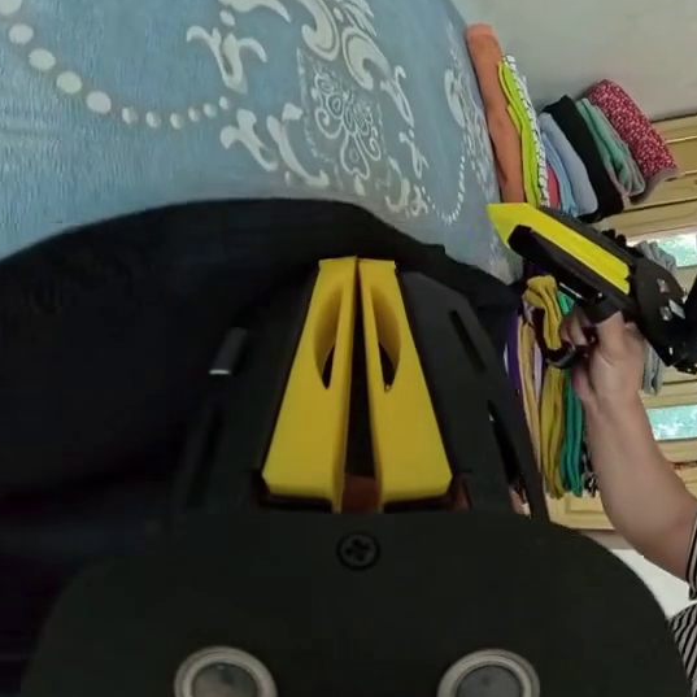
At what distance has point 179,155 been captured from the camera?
145 millimetres

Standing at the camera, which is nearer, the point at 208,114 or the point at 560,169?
the point at 208,114

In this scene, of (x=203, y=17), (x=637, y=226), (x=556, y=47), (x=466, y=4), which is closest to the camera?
(x=203, y=17)

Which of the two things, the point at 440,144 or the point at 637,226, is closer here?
the point at 440,144

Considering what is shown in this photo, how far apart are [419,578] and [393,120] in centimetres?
36.8

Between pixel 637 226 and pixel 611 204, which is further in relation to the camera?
pixel 637 226

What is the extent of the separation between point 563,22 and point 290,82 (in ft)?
3.120

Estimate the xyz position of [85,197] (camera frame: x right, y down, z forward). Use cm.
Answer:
(-10.6, -5.4, 11.4)

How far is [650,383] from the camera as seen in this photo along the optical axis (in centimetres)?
81.4

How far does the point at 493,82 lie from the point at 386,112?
1.584ft

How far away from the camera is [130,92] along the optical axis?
0.119 m

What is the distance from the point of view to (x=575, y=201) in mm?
922

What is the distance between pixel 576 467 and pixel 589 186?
82.9cm

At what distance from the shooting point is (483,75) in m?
0.571

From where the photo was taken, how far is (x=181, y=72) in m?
0.136

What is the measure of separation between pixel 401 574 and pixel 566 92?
1.436 m

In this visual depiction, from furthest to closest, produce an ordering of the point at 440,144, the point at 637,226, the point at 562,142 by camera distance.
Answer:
the point at 637,226
the point at 562,142
the point at 440,144

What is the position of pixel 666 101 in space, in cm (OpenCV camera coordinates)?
(130.2, -91.0, 87.8)

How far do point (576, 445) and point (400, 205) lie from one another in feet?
1.786

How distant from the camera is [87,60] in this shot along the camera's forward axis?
3.89 inches

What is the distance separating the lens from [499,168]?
0.631 m

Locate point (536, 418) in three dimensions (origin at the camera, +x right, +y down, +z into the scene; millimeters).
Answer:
(336, 138, 610)

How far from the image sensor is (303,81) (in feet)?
0.677
